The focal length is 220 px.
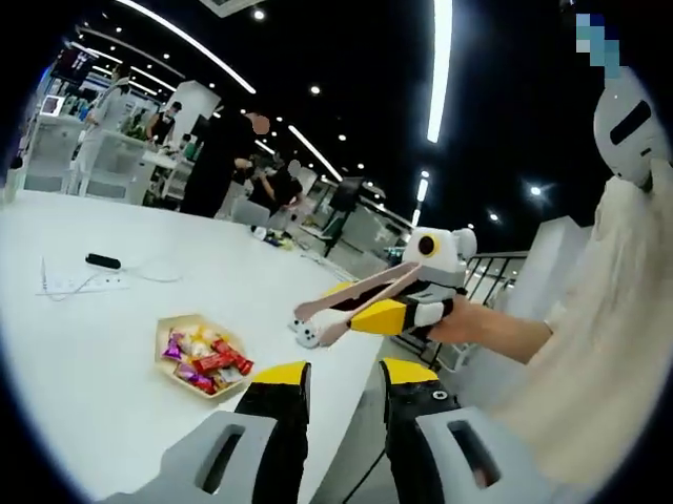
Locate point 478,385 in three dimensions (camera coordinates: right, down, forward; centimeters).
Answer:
(145.1, 135.3, 172.8)

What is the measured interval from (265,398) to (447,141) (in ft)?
11.297

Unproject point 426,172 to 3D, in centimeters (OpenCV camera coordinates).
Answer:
(156.3, -156.1, 367.8)

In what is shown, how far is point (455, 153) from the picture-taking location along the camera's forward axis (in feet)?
9.084

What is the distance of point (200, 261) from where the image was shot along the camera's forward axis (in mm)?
682

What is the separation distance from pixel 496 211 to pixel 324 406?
4392 mm

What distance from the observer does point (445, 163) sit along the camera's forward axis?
10.554ft

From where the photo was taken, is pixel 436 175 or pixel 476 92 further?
pixel 436 175

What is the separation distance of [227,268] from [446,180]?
4.052m

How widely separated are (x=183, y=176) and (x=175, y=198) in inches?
12.32

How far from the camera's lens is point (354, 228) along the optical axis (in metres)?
5.859

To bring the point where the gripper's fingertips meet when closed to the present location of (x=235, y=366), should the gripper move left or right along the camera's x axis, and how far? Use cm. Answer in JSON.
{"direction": "left", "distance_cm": 20.6}

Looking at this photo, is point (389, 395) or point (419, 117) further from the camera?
point (419, 117)

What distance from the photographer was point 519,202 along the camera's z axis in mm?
2664

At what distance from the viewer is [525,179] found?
213.8cm

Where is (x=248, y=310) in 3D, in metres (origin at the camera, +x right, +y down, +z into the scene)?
(-0.277, 0.158, 0.615)

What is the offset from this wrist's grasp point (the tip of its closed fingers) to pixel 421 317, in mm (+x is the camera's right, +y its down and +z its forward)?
(76, 5, 66)

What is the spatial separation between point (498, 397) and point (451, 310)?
2.072m

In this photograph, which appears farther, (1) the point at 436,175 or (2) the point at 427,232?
(1) the point at 436,175

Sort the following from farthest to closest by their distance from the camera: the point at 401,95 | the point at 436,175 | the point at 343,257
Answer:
the point at 343,257 → the point at 436,175 → the point at 401,95

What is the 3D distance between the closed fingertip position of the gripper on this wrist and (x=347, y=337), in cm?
71.0

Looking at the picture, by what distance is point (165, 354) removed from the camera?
0.915ft

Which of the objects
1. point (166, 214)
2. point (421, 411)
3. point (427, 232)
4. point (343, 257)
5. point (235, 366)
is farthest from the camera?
point (343, 257)

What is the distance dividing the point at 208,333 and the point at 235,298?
0.767 ft

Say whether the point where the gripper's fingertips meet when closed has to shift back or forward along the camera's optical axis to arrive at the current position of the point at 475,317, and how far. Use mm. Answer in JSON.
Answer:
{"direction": "forward", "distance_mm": 124}

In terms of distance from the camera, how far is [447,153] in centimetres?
290.7

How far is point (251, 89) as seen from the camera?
3048mm
